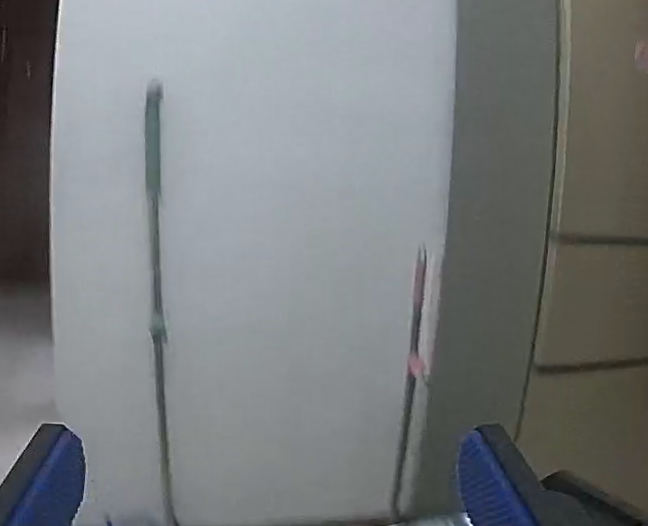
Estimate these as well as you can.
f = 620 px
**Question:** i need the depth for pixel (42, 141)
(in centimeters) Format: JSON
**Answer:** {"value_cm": 362.0}

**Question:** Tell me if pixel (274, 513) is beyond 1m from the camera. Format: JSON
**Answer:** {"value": true}

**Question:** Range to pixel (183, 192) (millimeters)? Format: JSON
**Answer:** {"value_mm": 1363}

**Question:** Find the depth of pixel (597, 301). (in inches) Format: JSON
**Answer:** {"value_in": 43.6}

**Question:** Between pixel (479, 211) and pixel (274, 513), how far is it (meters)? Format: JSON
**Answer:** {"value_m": 0.953}

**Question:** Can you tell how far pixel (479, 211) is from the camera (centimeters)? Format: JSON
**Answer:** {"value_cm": 135.3}

